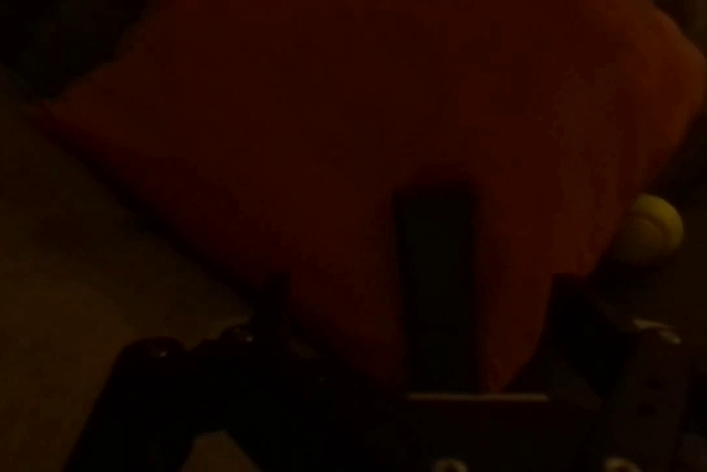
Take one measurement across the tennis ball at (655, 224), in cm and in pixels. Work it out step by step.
Real size ≈ 6.1 cm
Opposite edges: (635, 265), (667, 201)
Size in pixels = √((667 - 635)² + (265 - 201)²) = 72 px
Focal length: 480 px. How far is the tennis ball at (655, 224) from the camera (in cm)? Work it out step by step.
Distance from the camera = focal length · real size / size in pixels = 480 · 6.1 / 72 = 40.7 cm
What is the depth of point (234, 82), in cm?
33.1
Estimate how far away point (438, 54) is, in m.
0.32
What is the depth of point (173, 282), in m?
0.33
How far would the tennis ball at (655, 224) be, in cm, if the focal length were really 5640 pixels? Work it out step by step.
Distance from the camera = focal length · real size / size in pixels = 5640 · 6.1 / 72 = 477.8 cm
